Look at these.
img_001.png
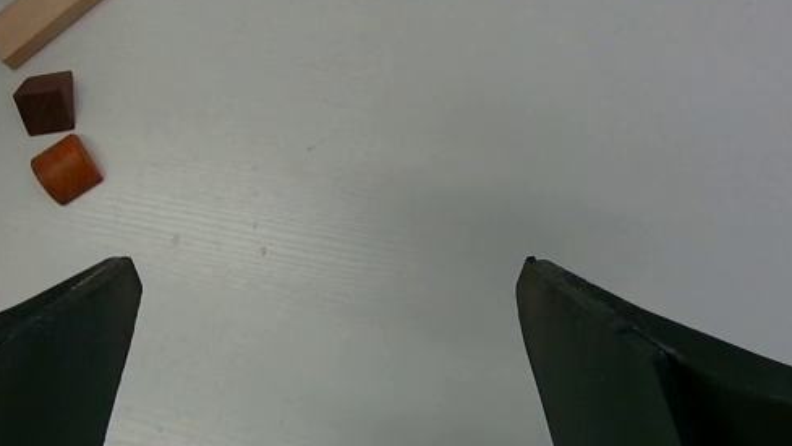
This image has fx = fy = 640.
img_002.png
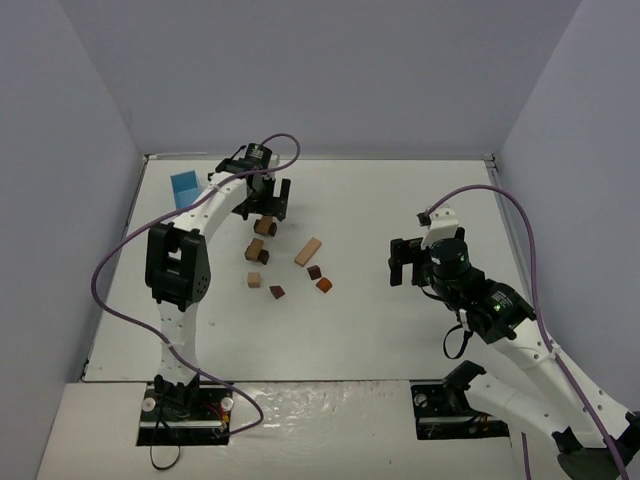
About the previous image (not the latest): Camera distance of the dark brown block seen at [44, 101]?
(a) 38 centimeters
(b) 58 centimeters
a
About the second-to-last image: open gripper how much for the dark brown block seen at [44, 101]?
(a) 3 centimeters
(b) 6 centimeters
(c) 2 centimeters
a
